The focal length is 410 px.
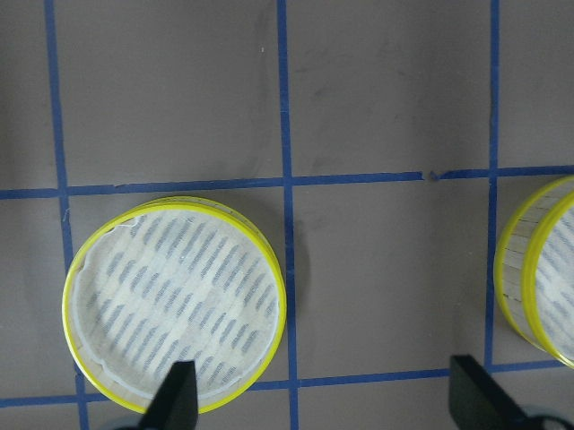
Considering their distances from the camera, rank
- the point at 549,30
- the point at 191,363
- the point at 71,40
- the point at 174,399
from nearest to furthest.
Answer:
1. the point at 174,399
2. the point at 191,363
3. the point at 71,40
4. the point at 549,30

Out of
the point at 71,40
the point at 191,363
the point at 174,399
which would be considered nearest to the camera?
the point at 174,399

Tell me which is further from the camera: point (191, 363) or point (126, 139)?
point (126, 139)

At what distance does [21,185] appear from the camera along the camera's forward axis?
1.470ft

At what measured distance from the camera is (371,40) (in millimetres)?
456

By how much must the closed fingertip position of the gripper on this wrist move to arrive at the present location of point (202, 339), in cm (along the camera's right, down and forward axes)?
(-10.8, 7.7, 28.7)

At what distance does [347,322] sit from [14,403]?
0.395 m

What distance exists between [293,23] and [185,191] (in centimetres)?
21.8

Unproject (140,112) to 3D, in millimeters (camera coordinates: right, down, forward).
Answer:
(-164, -108, 448)

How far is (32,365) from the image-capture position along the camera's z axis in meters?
0.469

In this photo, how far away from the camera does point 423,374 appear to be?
503 millimetres

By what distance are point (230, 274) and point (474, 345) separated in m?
0.310

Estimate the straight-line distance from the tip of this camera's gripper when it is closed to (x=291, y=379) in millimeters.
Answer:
360

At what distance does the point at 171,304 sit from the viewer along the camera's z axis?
0.442m

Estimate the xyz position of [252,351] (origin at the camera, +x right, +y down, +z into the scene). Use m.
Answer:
(-0.043, 0.150, 0.446)

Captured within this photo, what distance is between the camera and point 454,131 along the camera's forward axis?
1.552 feet

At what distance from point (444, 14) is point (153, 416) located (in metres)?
0.487

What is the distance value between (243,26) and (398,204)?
0.858 ft

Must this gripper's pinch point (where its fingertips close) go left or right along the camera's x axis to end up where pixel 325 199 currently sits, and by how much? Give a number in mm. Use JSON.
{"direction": "right", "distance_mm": 26}

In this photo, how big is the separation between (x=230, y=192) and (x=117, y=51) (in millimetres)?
191

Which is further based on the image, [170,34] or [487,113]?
[487,113]

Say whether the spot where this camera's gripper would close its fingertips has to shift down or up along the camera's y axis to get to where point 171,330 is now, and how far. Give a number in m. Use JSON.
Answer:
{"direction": "down", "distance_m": 0.067}

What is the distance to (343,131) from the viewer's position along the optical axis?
1.524ft

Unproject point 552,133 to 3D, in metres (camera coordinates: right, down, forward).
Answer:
(0.303, -0.091, 0.481)

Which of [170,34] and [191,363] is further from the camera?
[170,34]

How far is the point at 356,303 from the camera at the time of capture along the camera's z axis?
0.488 meters

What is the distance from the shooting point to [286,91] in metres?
0.456
